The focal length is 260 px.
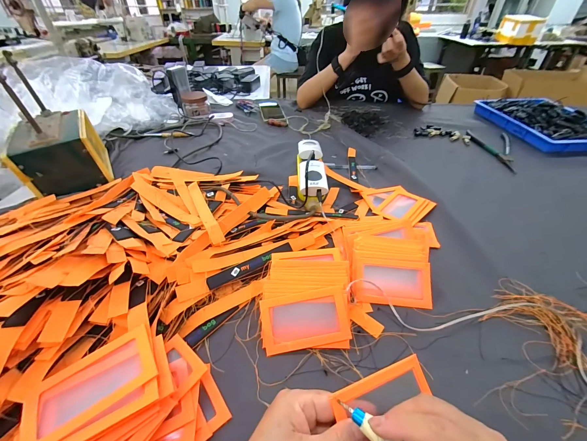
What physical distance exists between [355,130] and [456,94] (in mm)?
1849

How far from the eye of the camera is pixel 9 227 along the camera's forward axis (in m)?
0.36

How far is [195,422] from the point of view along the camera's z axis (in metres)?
0.25

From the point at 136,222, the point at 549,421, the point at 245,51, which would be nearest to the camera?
the point at 549,421

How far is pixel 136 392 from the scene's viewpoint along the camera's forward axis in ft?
0.77

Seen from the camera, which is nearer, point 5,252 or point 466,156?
point 5,252

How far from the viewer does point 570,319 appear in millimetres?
342

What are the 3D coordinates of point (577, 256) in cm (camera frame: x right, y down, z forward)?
(79.5, 10.2, 72.5)

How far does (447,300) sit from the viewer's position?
0.37 metres

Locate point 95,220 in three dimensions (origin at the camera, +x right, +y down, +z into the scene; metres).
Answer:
(-0.310, 0.000, 0.405)

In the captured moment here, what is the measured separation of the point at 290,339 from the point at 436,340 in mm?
185

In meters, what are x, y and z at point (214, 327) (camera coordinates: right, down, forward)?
(-0.103, 0.139, 0.335)

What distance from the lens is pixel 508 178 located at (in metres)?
0.60

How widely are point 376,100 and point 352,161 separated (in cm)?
49.2

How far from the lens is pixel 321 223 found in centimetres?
48.0

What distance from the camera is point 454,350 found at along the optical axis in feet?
1.04

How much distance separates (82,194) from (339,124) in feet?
2.28

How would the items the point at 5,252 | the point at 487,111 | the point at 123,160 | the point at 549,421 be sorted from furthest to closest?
the point at 487,111
the point at 123,160
the point at 5,252
the point at 549,421

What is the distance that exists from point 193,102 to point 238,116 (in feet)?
0.50

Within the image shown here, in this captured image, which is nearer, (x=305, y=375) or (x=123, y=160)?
(x=305, y=375)

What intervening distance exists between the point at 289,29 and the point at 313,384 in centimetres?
245.2

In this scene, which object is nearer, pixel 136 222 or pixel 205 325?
pixel 205 325

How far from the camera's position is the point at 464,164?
64.4 cm
